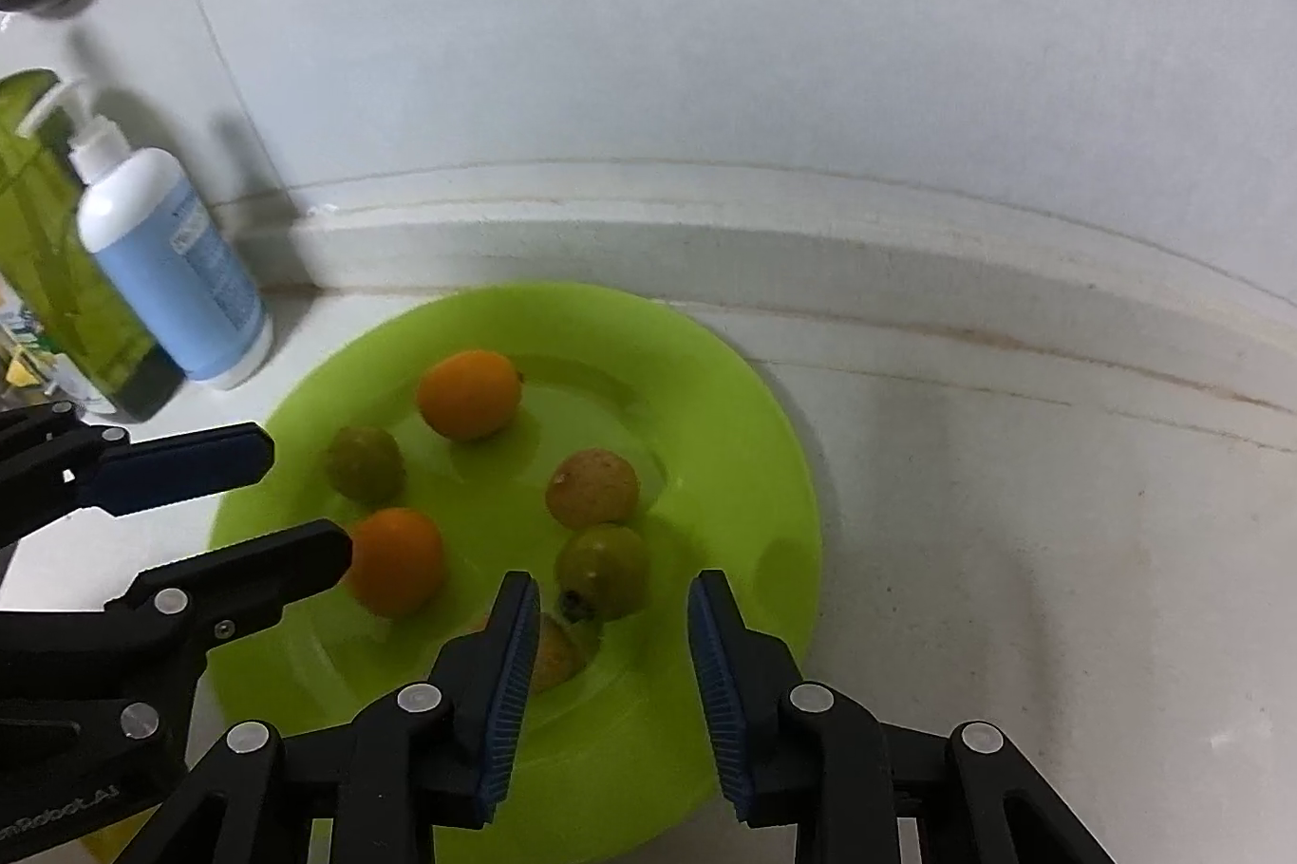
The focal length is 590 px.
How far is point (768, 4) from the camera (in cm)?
15.0
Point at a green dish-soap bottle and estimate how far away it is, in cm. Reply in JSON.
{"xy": [117, 348], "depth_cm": 22.9}
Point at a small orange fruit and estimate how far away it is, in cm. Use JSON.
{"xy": [470, 396], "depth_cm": 19.9}
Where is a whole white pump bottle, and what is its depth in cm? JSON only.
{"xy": [142, 220], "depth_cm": 17.8}
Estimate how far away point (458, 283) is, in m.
0.274
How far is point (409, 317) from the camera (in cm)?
24.2
